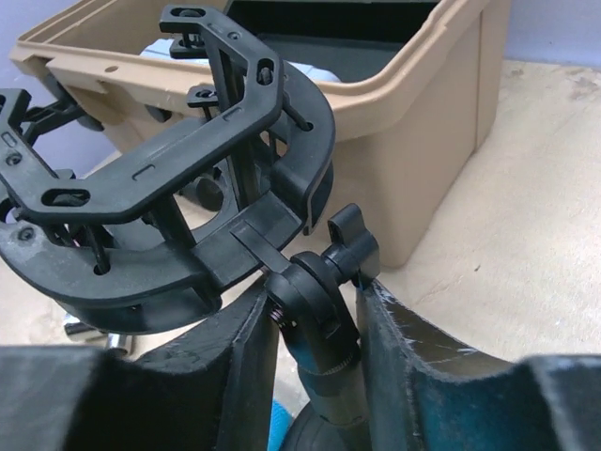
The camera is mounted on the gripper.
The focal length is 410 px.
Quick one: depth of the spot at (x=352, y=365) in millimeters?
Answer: 135 millimetres
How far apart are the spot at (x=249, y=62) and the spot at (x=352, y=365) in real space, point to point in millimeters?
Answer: 102 millimetres
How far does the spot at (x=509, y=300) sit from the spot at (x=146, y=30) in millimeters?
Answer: 503 millimetres
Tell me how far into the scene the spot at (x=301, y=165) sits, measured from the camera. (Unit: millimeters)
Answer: 129 millimetres
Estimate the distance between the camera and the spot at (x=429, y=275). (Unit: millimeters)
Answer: 310 millimetres
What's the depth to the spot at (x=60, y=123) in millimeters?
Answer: 385 millimetres
